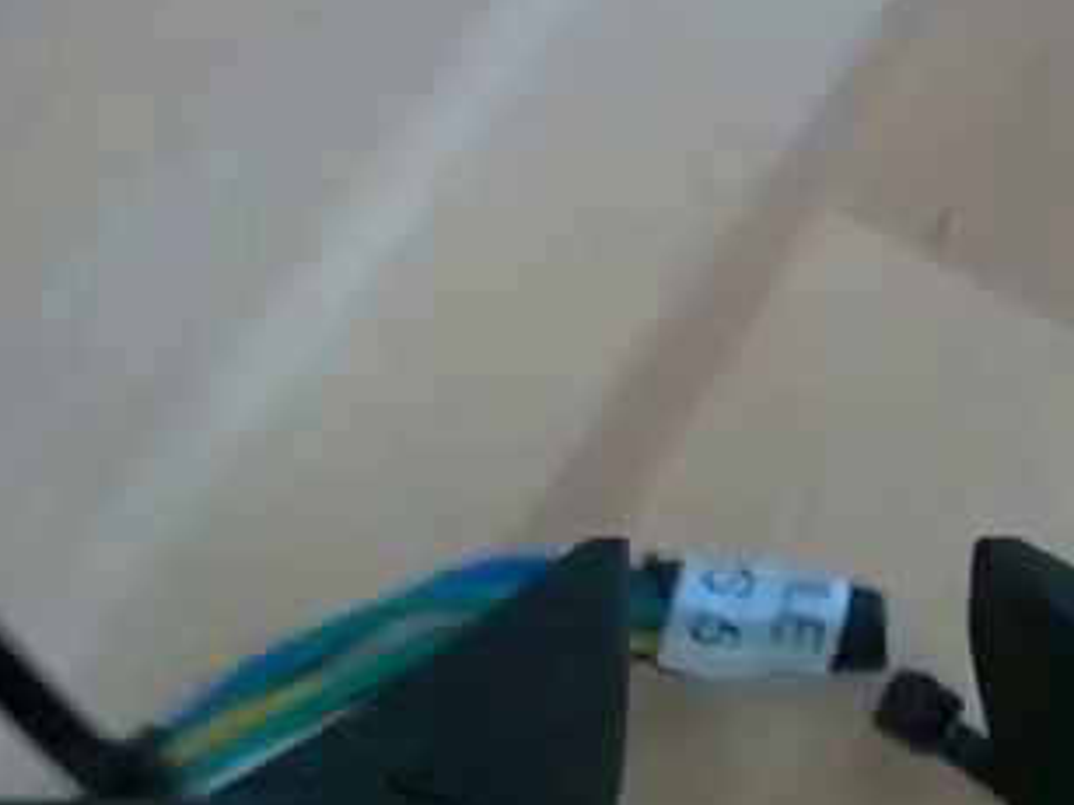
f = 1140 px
The white paper-like label is approximately 0.012 m in width.
Measured along its longest side, the white paper-like label is about 0.018 m.
